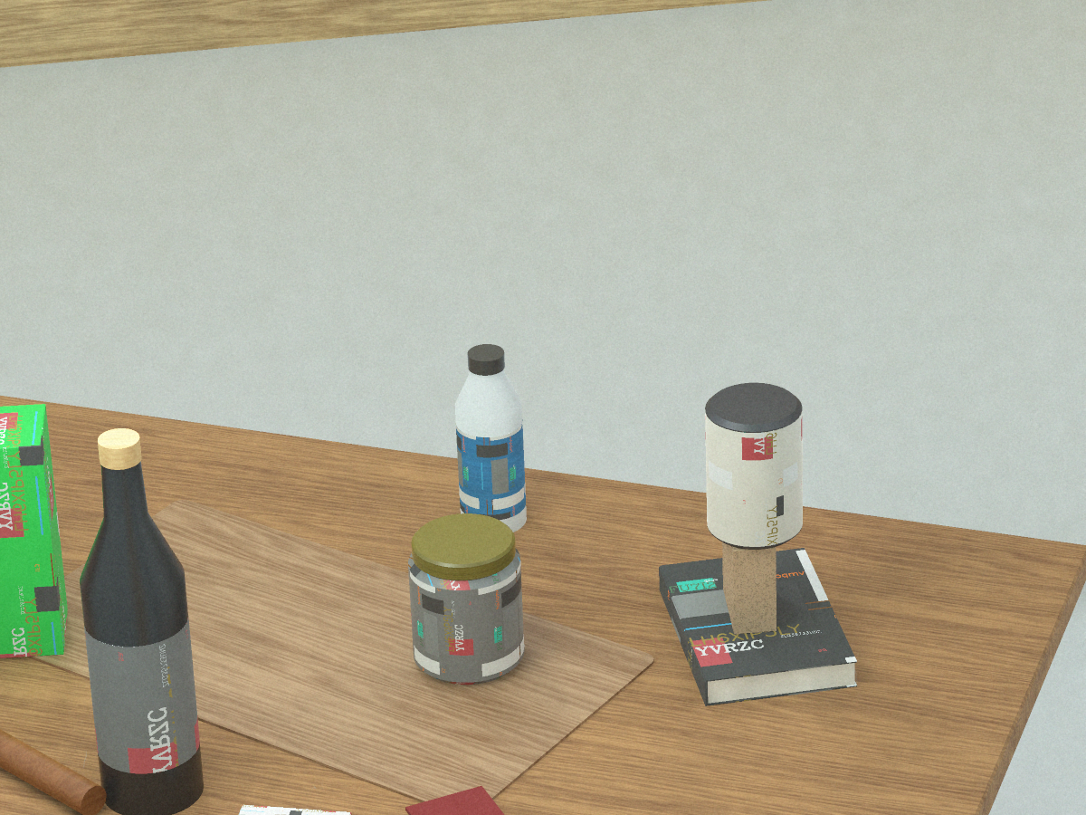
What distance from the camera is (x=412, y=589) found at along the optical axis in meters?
3.116

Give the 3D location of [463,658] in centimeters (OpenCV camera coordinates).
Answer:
(-6.1, 19.3, 311.4)

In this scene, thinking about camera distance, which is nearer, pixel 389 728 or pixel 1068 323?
pixel 389 728

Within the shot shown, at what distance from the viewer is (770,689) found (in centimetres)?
310.5

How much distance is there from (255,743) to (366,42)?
2949 millimetres

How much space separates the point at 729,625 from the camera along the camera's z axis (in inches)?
124.26

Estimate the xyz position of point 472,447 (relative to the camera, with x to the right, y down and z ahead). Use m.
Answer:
(-0.057, 0.033, 3.296)

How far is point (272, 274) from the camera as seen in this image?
5270 mm

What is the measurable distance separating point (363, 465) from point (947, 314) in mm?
1801

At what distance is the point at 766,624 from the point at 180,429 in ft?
2.063

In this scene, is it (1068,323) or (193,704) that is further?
(1068,323)

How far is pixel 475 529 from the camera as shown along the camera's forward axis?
10.249 feet

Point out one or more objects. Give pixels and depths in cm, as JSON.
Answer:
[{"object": "can", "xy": [754, 465], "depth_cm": 306.6}, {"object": "box", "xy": [750, 589], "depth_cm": 312.5}]

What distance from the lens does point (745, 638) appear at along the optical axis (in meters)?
3.138

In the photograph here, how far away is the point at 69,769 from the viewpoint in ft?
9.879

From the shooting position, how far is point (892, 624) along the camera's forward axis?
3192 millimetres

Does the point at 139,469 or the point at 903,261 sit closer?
the point at 139,469

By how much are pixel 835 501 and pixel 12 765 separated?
1842 mm
